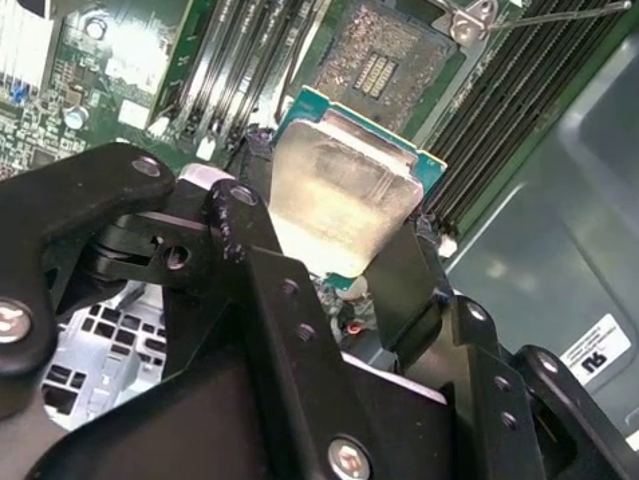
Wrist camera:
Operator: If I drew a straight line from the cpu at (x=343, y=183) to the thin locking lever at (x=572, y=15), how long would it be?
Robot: 15.3 cm
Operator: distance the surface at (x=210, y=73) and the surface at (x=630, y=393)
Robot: 20.4 cm
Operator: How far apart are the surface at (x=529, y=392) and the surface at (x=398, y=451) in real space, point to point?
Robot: 4.5 cm
